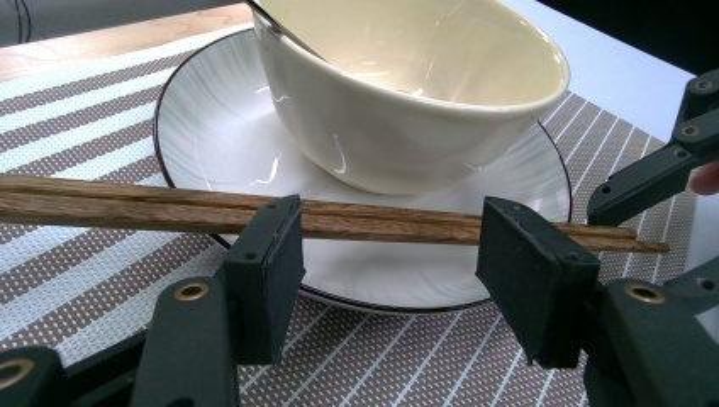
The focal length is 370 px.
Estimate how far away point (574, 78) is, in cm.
31.2
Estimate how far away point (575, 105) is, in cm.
28.2
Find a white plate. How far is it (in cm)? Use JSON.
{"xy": [222, 144], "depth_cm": 16.2}
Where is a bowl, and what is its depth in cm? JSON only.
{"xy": [438, 75], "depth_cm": 19.3}
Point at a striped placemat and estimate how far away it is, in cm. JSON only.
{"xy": [85, 277], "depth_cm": 12.4}
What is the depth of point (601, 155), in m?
0.24
